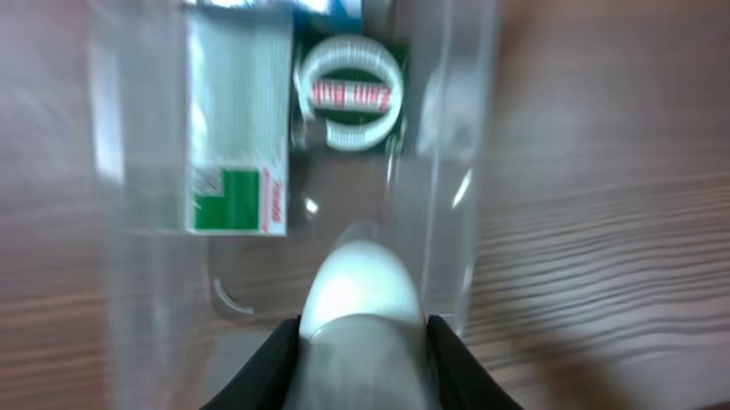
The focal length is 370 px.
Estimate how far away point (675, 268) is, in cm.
29.4
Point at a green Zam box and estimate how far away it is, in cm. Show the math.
Pixel: (240, 43)
Edges: (188, 121), (287, 123)
Size in pixels = √((287 - 188)² + (123 - 121)²) = 99 px
Physical size ≈ 5.1 cm
Depth = focal length × physical size / size in pixels = 370 × 5.1 / 99 = 19.1 cm
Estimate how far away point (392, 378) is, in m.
0.071
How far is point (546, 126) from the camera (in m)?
0.257
